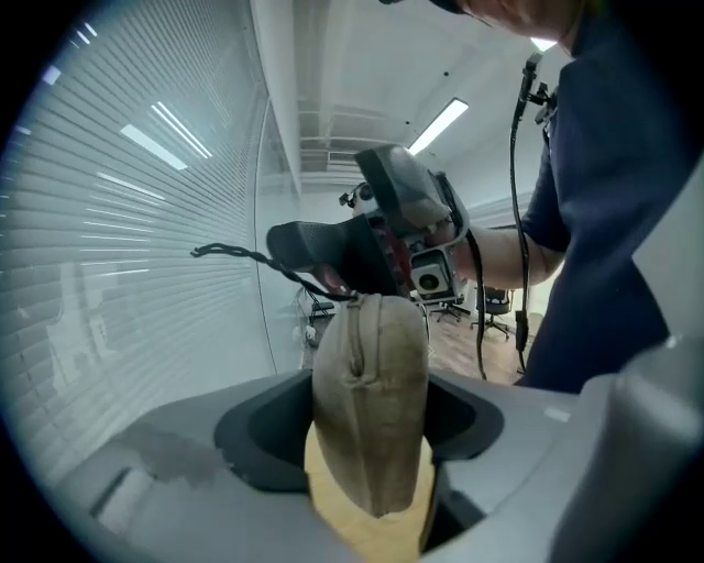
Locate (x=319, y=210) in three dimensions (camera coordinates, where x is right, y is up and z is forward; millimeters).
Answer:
(-699, 1403, 2929)

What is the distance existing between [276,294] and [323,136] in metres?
2.59

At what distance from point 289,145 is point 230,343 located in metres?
2.20

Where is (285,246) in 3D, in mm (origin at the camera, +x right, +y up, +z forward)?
(-43, 23, 95)

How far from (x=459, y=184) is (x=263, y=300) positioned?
355.8cm

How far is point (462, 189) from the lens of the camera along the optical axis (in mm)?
2513

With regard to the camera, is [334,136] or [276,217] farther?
[334,136]

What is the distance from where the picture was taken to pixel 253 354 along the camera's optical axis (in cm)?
68.6

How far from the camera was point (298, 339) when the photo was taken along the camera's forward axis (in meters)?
1.90

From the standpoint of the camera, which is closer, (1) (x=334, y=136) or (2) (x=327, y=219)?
(1) (x=334, y=136)

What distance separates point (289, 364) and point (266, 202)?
1.31m

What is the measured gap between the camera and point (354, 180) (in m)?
2.56

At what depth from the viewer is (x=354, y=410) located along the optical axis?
8.0 centimetres

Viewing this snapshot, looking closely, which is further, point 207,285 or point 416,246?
point 207,285

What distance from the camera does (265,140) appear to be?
0.84 meters

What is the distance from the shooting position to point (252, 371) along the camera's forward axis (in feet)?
2.10

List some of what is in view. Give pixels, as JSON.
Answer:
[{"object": "dark pull cord", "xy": [249, 254]}, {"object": "tan fabric glasses case", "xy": [369, 407]}]

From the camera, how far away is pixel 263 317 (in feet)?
2.89
